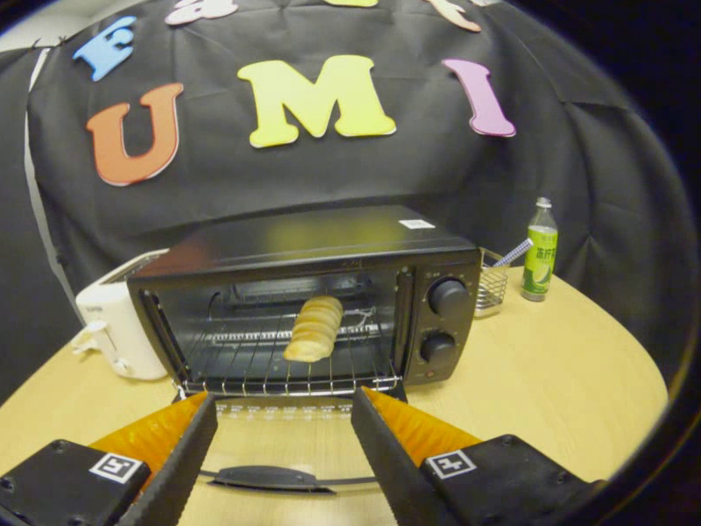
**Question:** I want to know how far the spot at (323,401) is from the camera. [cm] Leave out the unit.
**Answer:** 27.8

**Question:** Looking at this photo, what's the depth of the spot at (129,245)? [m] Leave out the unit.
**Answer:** 0.569

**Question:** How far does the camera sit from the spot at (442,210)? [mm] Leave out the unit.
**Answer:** 661

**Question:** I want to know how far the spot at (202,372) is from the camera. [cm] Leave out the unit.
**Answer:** 27.6

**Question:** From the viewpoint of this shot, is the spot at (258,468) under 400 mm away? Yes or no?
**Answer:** yes

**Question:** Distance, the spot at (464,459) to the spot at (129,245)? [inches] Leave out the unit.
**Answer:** 31.0

